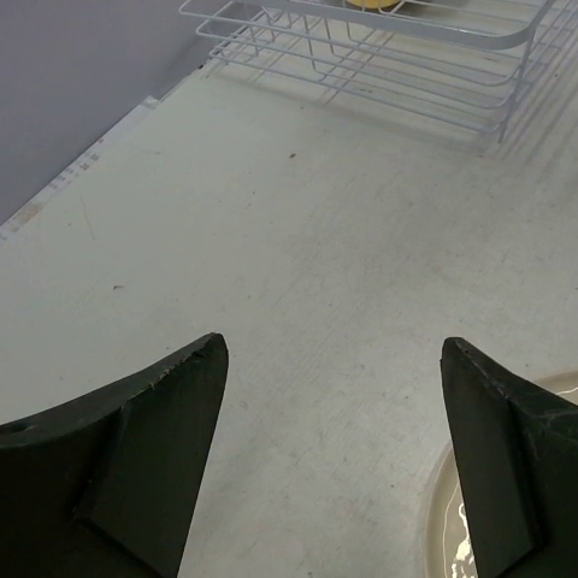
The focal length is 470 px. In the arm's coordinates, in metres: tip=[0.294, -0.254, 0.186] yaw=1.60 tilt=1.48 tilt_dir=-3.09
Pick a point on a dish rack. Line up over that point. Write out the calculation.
Dish rack: pixel (458, 63)
Spot straight below the gripper: (394, 475)
Offset right in the picture ≈ 0.087 m
Offset up in the picture ≈ 0.407 m
Picture right, in the arm's axes = (cos(yaw), sin(yaw)) = (cos(1.60), sin(1.60)) = (-0.029, 1.000)
Picture up, in the arm's axes = (-sin(yaw), cos(yaw)) = (-1.000, -0.029)
Move = offset right * picture right + offset up * picture up = 0.087 * (-0.029, 1.000) + 0.407 * (-1.000, -0.029) = (-0.410, 0.075) m
New position = tip + move = (0.294, -0.254) + (-0.410, 0.075) = (-0.116, -0.179) m
Length of the move = sqrt((-0.410)^2 + 0.075^2) = 0.417 m
Lined up already (within 0.02 m)? 0.417 >= 0.02, so no
